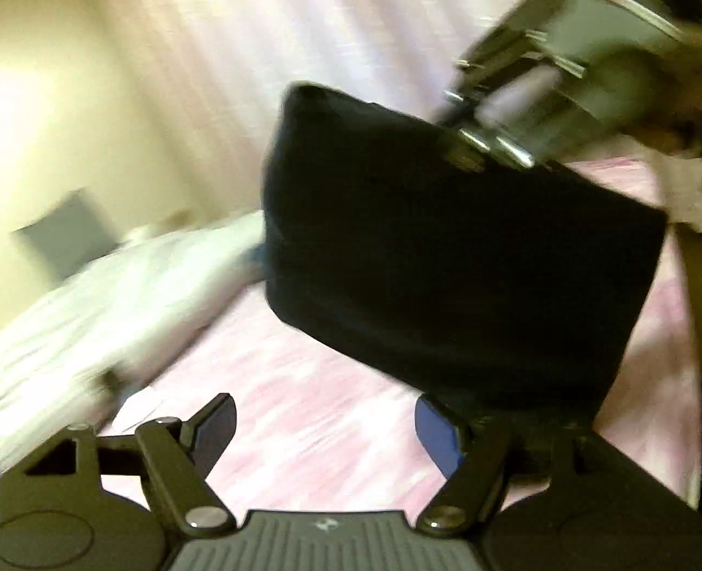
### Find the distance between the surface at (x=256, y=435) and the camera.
Maybe 0.487 metres.

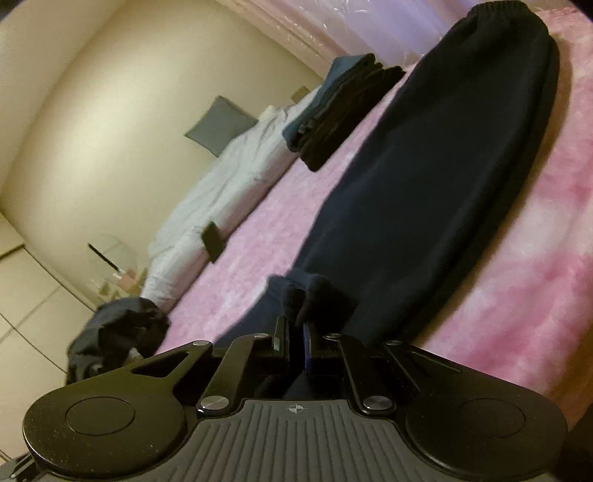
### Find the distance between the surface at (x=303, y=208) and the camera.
Maybe 0.475 metres.

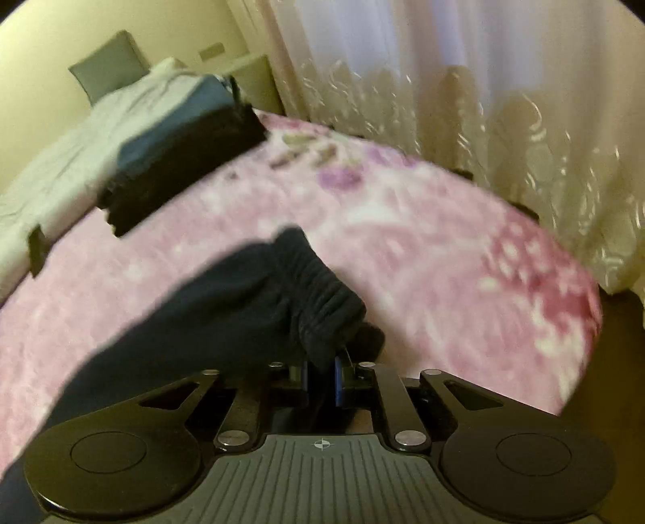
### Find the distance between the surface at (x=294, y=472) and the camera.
Maybe 0.044 metres.

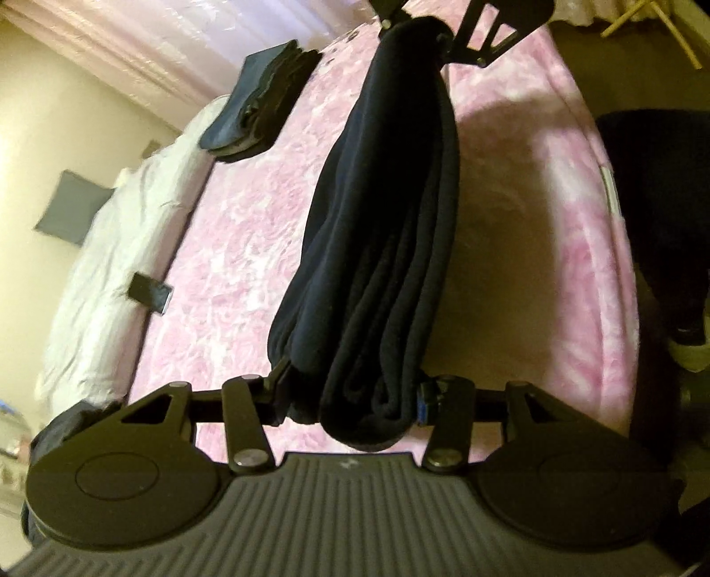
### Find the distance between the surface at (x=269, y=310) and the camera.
Maybe 0.385 metres.

